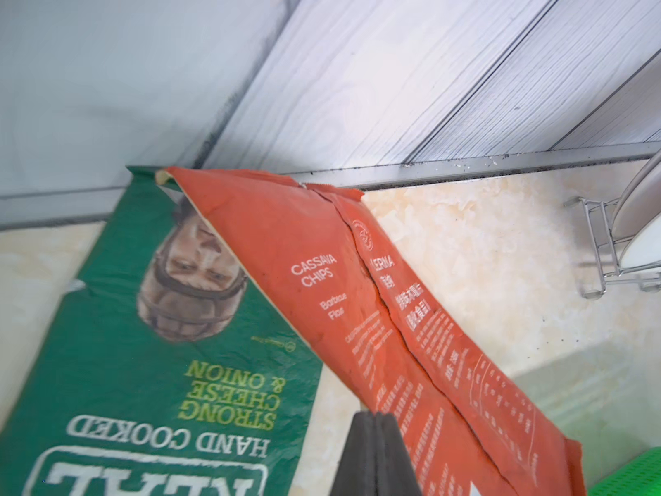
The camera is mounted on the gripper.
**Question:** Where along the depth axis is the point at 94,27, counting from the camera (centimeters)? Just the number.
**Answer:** 14.0

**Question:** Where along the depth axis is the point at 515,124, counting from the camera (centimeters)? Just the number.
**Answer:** 28.1

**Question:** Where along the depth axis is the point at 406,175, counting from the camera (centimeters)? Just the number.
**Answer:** 30.2

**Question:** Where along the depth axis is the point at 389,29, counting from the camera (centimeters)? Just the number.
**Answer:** 16.6

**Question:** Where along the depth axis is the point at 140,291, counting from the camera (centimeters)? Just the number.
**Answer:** 22.8

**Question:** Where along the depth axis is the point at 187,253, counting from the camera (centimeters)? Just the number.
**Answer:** 23.9

